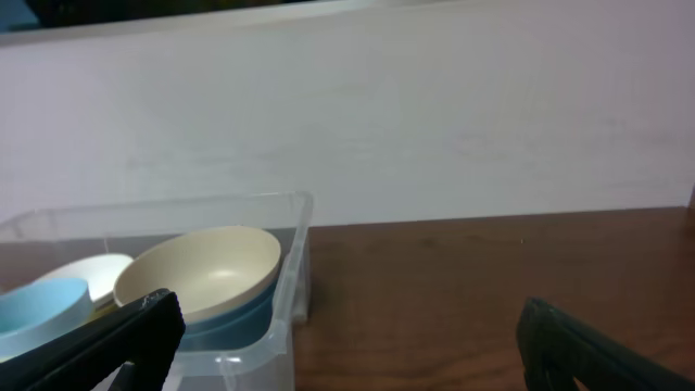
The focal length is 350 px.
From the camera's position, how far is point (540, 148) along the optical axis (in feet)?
1.899

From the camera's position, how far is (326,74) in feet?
1.826

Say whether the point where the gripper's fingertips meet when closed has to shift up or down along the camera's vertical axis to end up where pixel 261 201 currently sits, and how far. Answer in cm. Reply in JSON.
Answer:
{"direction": "up", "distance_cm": 2.5}

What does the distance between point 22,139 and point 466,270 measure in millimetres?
793

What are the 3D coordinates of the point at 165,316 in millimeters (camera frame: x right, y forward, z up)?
(-47, 93, -32)

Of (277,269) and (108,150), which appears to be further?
(108,150)

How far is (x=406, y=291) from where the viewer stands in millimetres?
456

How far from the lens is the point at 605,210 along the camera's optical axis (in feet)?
2.008

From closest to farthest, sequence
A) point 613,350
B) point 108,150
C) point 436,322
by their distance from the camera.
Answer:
point 613,350, point 436,322, point 108,150

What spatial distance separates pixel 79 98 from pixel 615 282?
85.3 centimetres

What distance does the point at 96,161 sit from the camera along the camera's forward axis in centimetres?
63.6

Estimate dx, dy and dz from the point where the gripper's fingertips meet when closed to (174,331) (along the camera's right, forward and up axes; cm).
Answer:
(-4.7, 0.2, -0.3)

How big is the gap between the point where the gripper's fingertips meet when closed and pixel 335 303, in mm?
367

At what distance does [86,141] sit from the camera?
624 mm

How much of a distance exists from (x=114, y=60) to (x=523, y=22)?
25.35 inches

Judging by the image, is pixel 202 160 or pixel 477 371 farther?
pixel 202 160

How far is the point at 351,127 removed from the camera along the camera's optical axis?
0.584 metres

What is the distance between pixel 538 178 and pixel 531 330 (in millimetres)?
590

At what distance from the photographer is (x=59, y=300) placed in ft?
0.971

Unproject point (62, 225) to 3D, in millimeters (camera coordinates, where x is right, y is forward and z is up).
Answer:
(-376, 465, -42)

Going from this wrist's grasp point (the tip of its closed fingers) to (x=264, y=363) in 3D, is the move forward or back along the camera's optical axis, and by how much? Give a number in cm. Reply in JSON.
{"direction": "forward", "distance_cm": 10.5}

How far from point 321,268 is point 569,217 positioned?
435mm

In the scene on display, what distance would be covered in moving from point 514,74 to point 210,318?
534mm

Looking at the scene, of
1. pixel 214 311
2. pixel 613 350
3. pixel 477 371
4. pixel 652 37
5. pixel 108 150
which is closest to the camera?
pixel 613 350

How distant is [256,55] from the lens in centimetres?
55.4

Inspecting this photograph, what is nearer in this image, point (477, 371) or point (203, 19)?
point (477, 371)

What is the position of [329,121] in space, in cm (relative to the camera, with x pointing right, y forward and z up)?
(-2.4, 58.2, 12.0)
